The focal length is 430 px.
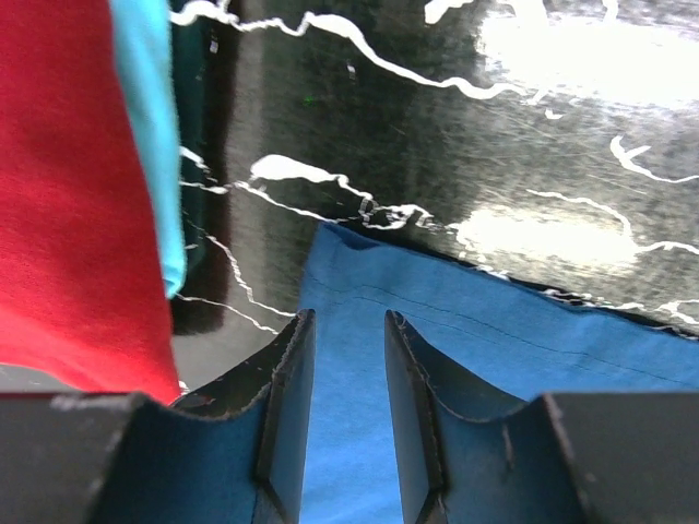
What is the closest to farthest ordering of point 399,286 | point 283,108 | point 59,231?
point 59,231, point 283,108, point 399,286

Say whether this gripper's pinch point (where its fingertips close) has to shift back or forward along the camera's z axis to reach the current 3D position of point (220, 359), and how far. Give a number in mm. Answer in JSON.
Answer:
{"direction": "forward", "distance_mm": 48}

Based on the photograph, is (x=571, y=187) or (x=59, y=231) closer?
(x=59, y=231)

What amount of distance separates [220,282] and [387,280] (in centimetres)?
6.7

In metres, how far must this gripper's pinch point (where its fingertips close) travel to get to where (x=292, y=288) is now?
0.03

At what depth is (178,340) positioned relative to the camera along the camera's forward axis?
193mm

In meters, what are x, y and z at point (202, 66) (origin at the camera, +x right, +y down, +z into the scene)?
(-0.044, -0.059, 0.124)

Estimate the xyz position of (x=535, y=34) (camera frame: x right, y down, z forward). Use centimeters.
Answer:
(4.7, -5.9, 10.8)

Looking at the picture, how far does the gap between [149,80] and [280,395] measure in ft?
0.29

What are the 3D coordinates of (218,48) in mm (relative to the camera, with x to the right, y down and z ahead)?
(-38, -62, 120)

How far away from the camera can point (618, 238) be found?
0.447 feet

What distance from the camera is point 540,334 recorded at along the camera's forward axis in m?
0.16

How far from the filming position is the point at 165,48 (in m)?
0.11

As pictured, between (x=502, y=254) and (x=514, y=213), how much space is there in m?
0.02

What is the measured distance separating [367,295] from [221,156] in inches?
2.76

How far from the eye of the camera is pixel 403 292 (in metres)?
0.16

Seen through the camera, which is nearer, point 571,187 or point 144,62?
point 144,62

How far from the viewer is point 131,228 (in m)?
0.12

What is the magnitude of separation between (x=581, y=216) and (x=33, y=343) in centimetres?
18.4

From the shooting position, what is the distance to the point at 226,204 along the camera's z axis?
14.9 centimetres

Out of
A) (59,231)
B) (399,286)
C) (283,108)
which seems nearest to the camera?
(59,231)

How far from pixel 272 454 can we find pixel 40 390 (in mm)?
228

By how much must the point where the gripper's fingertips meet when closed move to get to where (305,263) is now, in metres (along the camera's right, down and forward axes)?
(-0.016, -0.021, 0.010)

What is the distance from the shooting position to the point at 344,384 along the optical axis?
0.611ft

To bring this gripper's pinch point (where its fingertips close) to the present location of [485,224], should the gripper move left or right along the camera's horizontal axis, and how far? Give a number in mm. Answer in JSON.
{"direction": "right", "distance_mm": 45}

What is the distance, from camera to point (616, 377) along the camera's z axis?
0.17 m

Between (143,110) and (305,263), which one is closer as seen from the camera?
(143,110)
